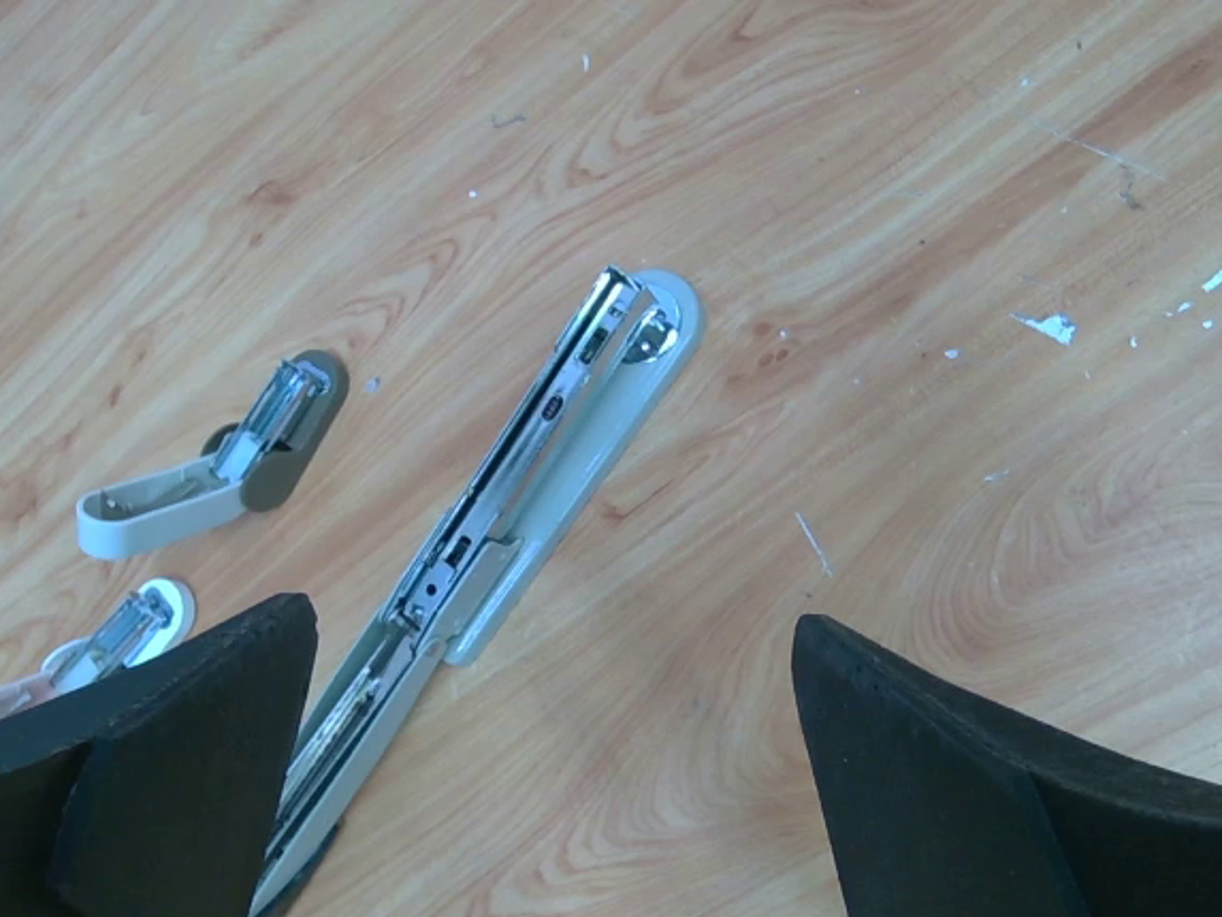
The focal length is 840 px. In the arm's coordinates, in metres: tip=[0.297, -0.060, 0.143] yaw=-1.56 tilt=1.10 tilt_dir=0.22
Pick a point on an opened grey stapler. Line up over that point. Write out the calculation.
Opened grey stapler: pixel (523, 480)
Where the gripper would land: (702, 650)
Error right in the picture ≈ -0.052 m
Error up in the picture ≈ 0.054 m
Picture right, in the arm's axes = (cos(yaw), sin(yaw)) = (cos(-1.56), sin(-1.56)) = (0.011, -1.000)
Picture up, in the arm's axes = (-sin(yaw), cos(yaw)) = (1.000, 0.011)
Move = error right · picture right + error up · picture up = -0.052 · (0.011, -1.000) + 0.054 · (1.000, 0.011) = (0.053, 0.053) m
Goal = tip + move = (0.297, -0.060) + (0.053, 0.053) = (0.350, -0.007) m
Length of the move = √(0.053² + 0.053²) = 0.075 m
Lined up to begin with (within 0.02 m)? 0.075 ≥ 0.02, so no
